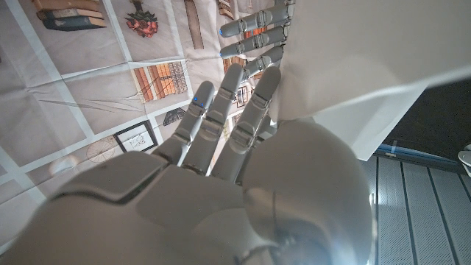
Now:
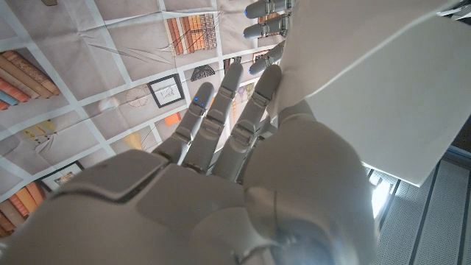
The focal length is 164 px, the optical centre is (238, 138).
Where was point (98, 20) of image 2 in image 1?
[53, 75]
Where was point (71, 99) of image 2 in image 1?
[11, 166]
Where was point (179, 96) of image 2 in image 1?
[151, 143]
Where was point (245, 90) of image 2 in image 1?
hidden
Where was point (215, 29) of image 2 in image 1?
[184, 74]
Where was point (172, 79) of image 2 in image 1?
[142, 126]
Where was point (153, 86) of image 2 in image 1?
[120, 136]
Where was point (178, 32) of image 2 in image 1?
[146, 79]
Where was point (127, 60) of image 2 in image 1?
[89, 112]
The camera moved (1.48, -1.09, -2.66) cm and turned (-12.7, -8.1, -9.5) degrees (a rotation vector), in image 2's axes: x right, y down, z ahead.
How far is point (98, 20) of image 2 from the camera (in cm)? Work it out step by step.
Same point in image 1: (53, 75)
Lens distortion: small, but non-square pixels can throw off triangulation
Estimated depth ≈ 42.6 cm
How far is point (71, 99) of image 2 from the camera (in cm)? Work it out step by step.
Same point in image 1: (11, 166)
Lens distortion: small
Without the rotation = (11, 166) rotated by (12.7, 8.1, 9.5) degrees = (67, 97)
Parallax in x = 67 - 71 = -4 px, too small to triangulate
Estimated depth ≈ 46.1 cm
